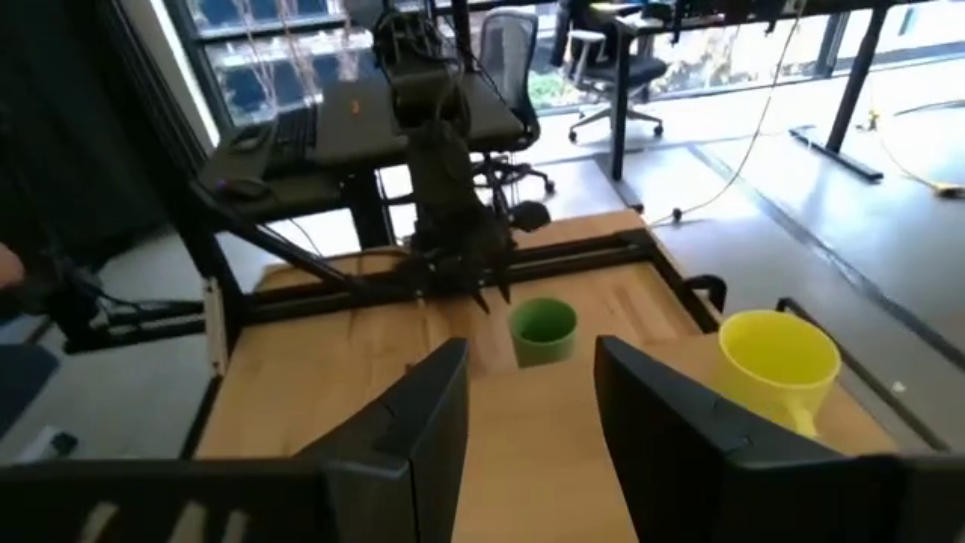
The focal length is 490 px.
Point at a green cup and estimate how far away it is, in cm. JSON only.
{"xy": [545, 317], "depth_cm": 64.4}
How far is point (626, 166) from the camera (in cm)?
326.2
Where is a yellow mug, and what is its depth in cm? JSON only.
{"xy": [778, 370], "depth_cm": 42.9}
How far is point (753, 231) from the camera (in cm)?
253.3
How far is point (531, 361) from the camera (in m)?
0.608
